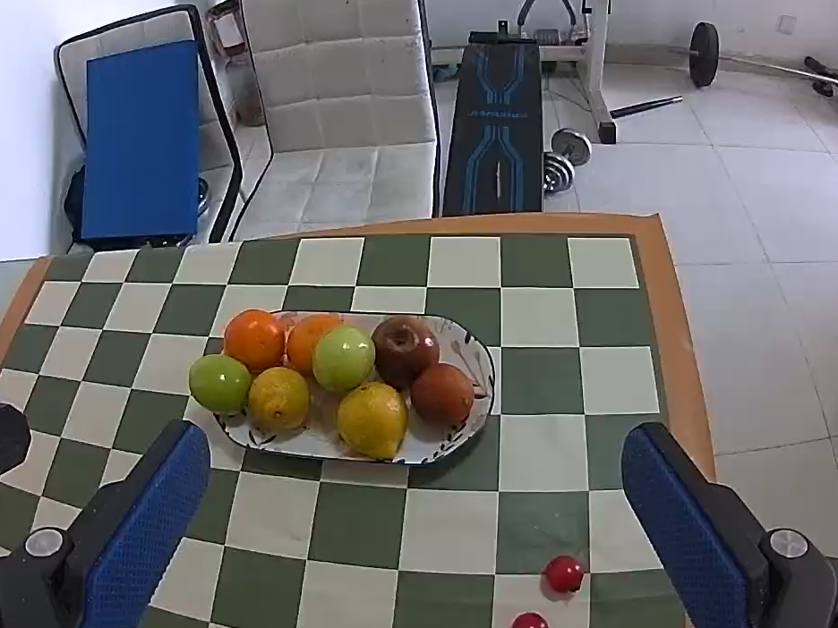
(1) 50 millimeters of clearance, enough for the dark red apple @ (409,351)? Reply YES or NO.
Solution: NO
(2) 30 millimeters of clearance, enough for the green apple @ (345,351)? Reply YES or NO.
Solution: NO
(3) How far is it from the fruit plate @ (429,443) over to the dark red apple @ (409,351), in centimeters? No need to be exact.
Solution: roughly 9 centimeters
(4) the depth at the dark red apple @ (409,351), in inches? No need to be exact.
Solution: roughly 19 inches
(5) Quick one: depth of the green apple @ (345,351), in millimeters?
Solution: roughly 470 millimeters
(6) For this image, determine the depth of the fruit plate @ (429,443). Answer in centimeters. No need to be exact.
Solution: roughly 49 centimeters
